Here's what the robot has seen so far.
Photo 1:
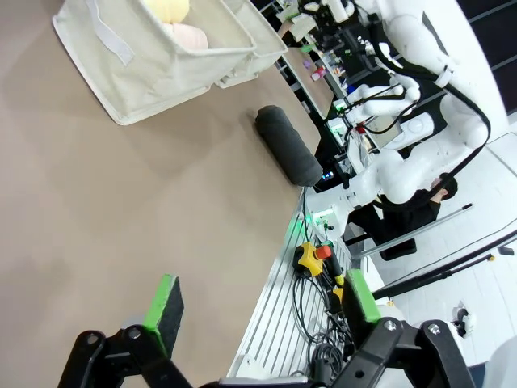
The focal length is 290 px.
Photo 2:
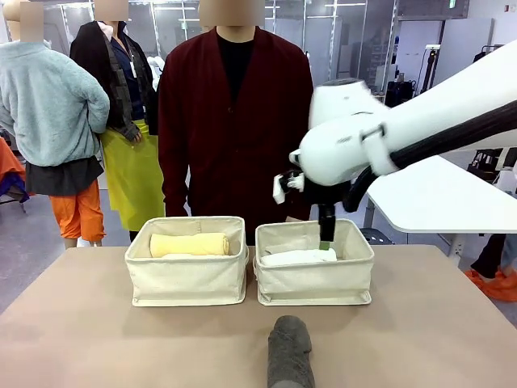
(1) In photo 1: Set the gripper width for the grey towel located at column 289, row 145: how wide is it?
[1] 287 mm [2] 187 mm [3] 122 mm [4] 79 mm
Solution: [4] 79 mm
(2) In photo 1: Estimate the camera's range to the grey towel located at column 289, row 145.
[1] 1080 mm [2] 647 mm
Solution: [2] 647 mm
